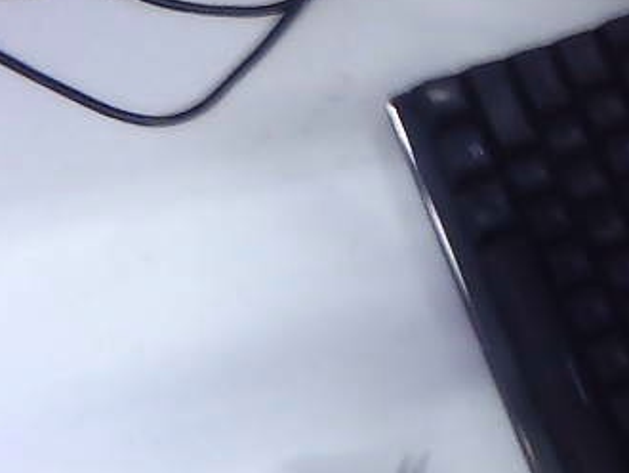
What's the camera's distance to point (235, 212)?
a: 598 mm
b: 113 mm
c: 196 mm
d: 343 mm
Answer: d: 343 mm
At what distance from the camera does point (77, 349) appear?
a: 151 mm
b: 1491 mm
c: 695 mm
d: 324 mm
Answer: d: 324 mm
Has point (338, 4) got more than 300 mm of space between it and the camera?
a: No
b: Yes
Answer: b: Yes
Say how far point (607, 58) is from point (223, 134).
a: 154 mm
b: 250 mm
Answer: a: 154 mm
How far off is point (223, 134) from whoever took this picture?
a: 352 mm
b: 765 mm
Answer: a: 352 mm
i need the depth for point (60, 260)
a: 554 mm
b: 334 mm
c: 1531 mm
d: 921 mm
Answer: b: 334 mm
